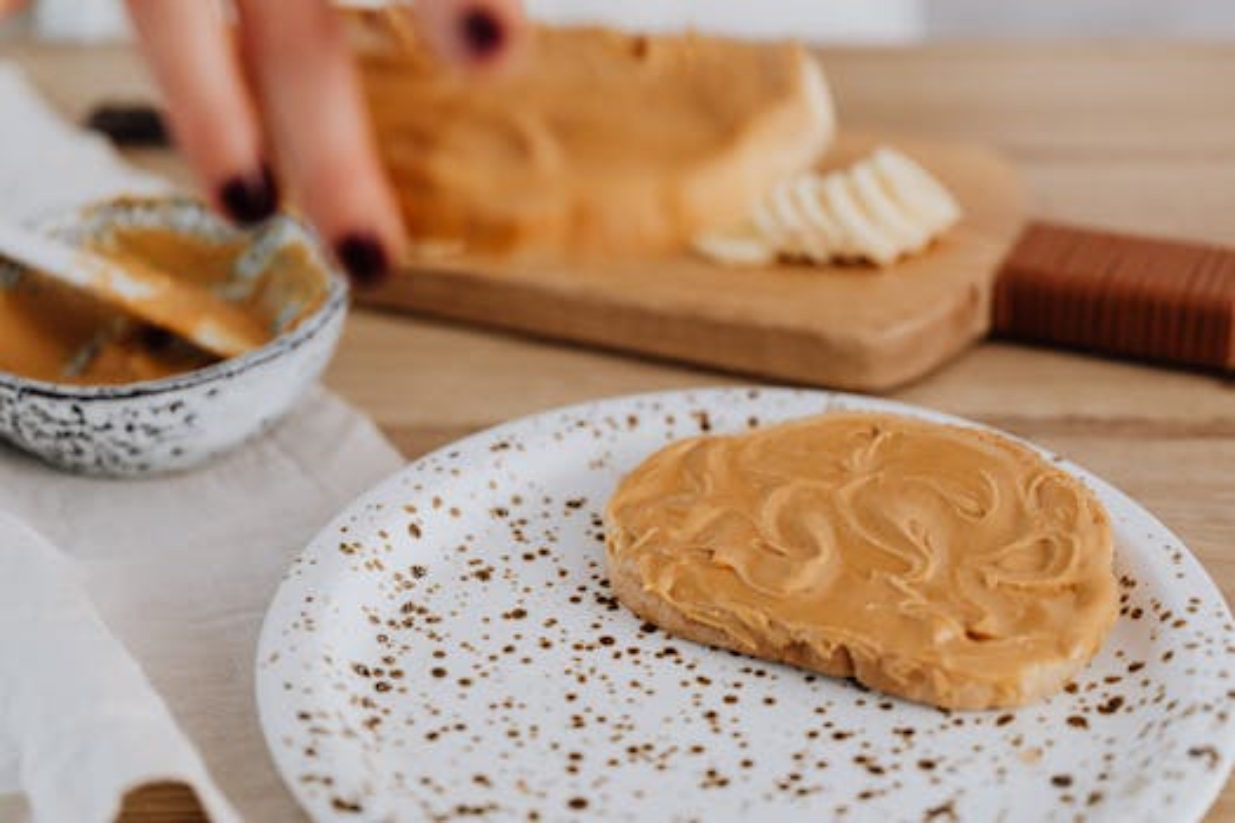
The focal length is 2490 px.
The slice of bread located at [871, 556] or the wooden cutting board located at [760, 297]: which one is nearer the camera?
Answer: The slice of bread
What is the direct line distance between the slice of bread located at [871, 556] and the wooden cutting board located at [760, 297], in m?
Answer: Approximately 0.164 metres
